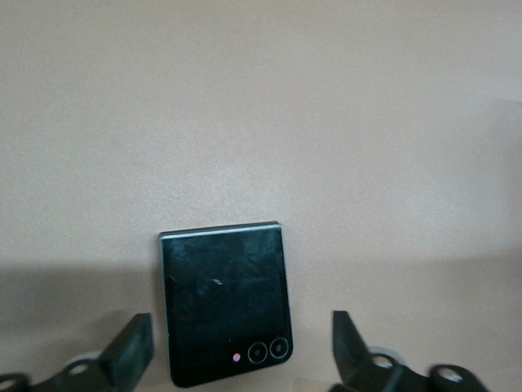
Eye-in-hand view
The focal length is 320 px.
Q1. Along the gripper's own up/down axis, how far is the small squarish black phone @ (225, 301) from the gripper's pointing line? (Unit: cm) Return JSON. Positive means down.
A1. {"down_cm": -0.3}

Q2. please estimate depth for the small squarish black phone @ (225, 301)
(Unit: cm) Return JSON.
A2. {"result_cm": 17.9}

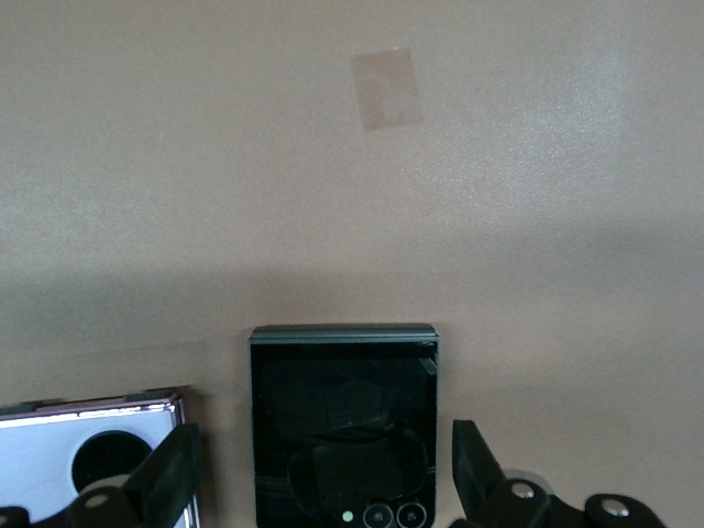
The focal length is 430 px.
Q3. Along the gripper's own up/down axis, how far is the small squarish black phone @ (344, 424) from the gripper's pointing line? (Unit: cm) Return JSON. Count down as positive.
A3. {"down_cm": -0.3}

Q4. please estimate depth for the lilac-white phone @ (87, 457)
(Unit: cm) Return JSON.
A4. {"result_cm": 15.8}

